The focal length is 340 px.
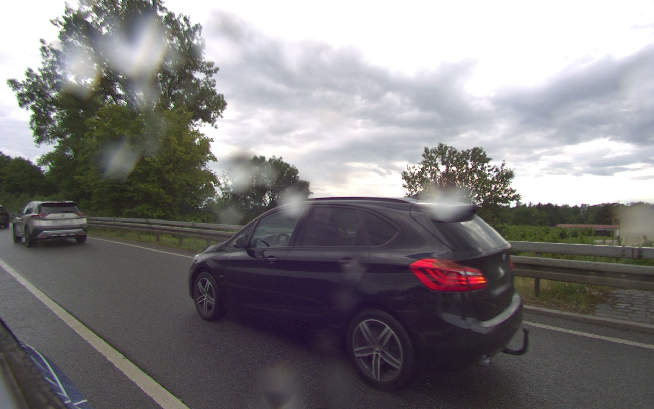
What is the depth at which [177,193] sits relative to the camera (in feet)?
77.2

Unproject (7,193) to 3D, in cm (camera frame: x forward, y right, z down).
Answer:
(5181, -4798, -154)

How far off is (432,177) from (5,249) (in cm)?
2846

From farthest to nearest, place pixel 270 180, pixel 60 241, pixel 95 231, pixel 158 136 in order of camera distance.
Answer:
pixel 270 180
pixel 158 136
pixel 95 231
pixel 60 241

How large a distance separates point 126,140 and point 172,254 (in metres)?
17.8

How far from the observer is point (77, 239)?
11959mm

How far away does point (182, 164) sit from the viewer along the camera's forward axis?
23426mm

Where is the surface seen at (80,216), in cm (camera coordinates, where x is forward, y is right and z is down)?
(1199, -852, 45)

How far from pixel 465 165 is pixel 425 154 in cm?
498

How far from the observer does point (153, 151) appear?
22.7 metres

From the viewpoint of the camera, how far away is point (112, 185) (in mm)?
22670

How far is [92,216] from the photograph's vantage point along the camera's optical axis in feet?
40.7

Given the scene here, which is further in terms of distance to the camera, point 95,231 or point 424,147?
point 424,147

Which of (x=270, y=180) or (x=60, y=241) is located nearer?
(x=60, y=241)

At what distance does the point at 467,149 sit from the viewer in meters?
25.2

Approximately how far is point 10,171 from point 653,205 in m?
95.3

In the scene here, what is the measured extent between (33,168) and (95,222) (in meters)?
56.6

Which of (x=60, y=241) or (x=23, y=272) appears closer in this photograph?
(x=23, y=272)

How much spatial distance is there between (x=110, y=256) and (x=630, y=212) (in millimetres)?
64910

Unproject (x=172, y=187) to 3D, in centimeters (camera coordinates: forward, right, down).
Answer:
(2314, -1016, -102)

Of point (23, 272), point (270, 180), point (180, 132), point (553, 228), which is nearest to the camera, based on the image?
point (553, 228)

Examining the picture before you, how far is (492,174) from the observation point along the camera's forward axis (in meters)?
27.3

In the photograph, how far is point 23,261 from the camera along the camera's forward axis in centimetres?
960
